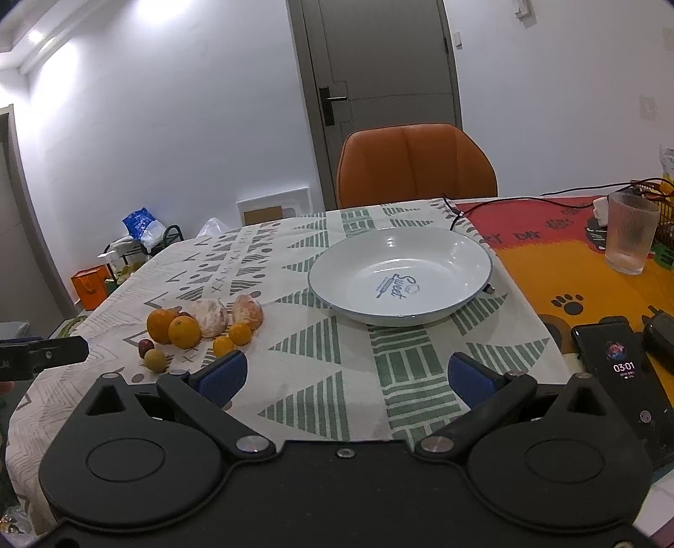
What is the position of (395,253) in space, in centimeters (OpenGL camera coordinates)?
(6.8, 3.4, -42.7)

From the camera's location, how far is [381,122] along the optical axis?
1.67 metres

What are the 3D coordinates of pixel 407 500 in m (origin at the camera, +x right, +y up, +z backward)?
(0.010, -0.037, -0.042)

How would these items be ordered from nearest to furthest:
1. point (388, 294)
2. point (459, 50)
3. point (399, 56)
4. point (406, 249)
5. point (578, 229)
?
point (388, 294), point (406, 249), point (578, 229), point (459, 50), point (399, 56)

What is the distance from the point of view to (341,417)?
22.9cm

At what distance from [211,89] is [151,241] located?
3.394ft

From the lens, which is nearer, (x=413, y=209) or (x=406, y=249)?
(x=406, y=249)

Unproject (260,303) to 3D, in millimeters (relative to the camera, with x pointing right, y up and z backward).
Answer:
(-111, -32, -396)

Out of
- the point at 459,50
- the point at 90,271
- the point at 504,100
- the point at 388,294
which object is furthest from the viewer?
the point at 90,271

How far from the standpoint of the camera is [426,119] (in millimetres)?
1655

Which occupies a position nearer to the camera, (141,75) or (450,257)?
(450,257)

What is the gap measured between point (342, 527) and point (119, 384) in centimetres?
7.3

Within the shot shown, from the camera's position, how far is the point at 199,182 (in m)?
1.81

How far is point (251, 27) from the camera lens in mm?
1349

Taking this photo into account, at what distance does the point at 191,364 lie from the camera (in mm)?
309

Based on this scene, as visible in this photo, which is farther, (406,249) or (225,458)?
(406,249)

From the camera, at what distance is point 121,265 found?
1932mm

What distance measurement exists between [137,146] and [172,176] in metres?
0.37

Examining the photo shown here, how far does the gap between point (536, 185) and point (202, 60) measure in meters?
1.93

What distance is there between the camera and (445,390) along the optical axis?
23.4 centimetres

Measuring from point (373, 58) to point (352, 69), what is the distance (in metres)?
0.14

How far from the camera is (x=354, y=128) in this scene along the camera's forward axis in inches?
66.46

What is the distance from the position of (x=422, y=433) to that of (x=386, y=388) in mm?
54
